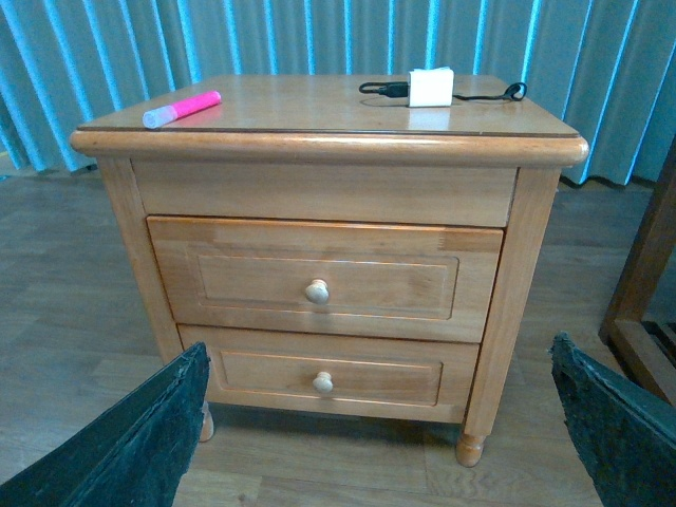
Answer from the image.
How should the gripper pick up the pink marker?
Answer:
Grip it gently around the middle of its barrel so that it doesn't roll away.
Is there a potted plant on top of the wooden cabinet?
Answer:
No, there is no potted plant on the cabinet.
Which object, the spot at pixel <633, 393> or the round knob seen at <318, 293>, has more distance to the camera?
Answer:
The round knob seen at <318, 293>
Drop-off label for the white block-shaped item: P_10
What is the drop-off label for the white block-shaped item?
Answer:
P_10
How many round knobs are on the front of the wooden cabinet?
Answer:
There are two round knobs on the front of the cabinet.
